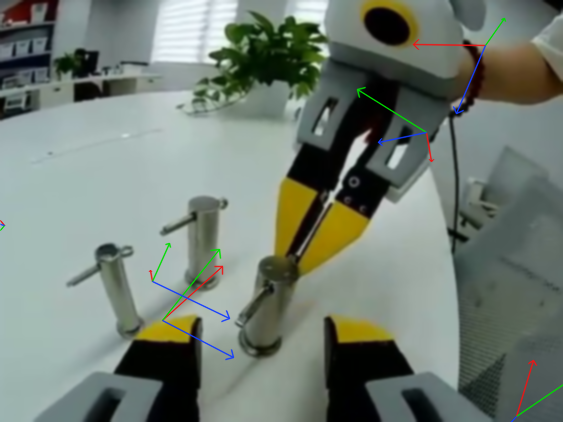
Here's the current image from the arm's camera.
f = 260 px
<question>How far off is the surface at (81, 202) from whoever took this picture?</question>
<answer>Maybe 0.222 m.</answer>
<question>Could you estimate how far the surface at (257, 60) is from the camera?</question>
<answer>Estimated at 0.696 m.</answer>
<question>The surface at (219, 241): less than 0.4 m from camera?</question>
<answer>yes</answer>
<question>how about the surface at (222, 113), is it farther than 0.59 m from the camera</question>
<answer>yes</answer>
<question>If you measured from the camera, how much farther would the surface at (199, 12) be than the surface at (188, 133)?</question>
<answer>2.188 m.</answer>
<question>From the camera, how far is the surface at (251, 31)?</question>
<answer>I'd estimate 0.693 m.</answer>
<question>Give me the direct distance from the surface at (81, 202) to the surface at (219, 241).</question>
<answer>It's about 0.164 m.</answer>
